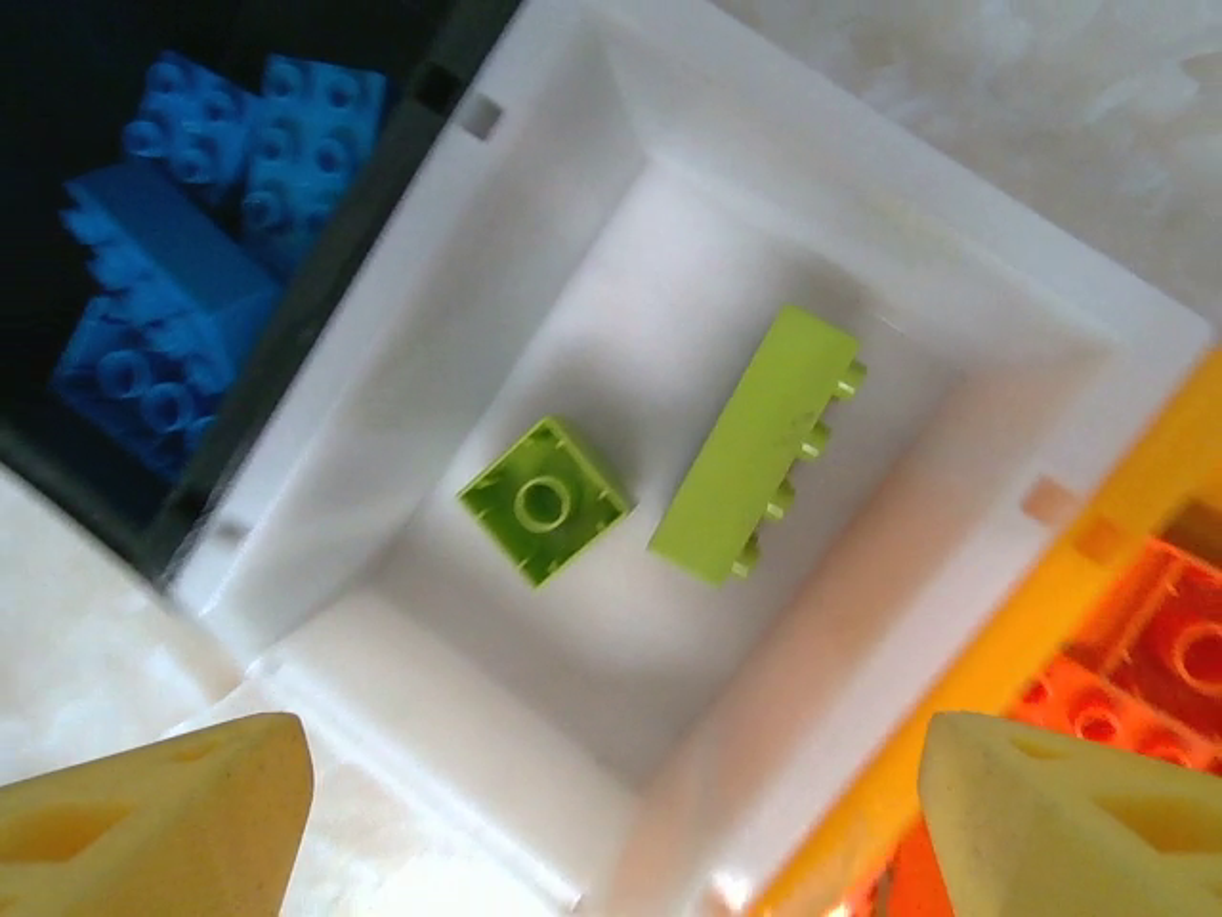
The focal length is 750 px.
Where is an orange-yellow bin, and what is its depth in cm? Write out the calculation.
Position in the image: (993, 648)
Endpoints: (982, 630), (1036, 676)
Span in pixels = √((1036 − 982)² + (676 − 630)²) = 71 px
Physical span ≈ 1.1 cm
Depth = focal length × physical span ÷ span in pixels = 750 × 1.1 ÷ 71 = 11.6 cm
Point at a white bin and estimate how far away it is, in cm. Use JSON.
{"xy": [631, 113], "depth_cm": 16.2}
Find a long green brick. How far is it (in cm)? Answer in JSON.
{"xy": [753, 446], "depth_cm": 16.9}
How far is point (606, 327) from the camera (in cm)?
20.2
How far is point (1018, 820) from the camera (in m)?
0.07
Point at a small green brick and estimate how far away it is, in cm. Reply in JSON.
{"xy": [545, 501], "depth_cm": 18.9}
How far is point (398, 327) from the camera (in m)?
0.14
